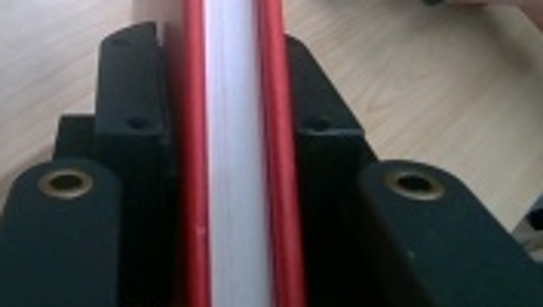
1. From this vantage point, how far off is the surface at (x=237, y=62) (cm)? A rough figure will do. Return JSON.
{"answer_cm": 8}
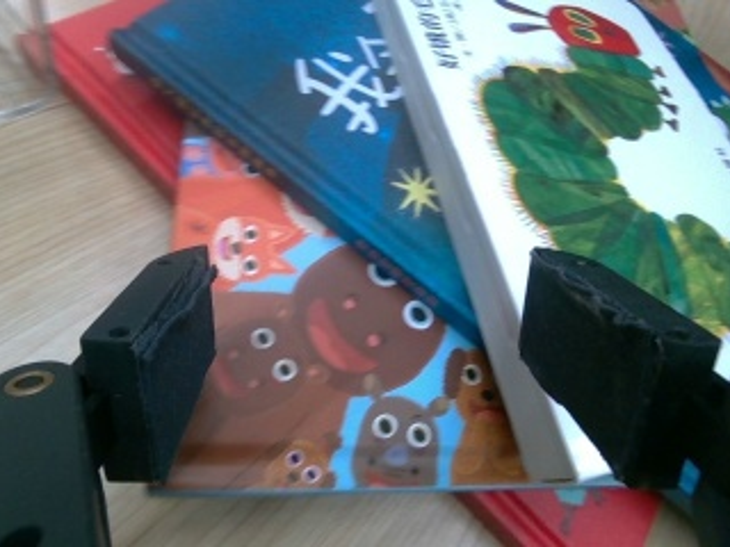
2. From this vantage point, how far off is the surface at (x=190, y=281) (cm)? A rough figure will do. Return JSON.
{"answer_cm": 8}
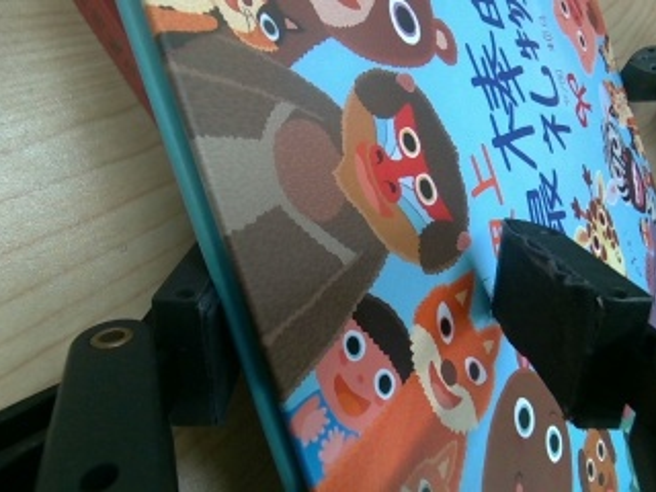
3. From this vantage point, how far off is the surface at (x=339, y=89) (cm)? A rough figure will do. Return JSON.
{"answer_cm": 9}
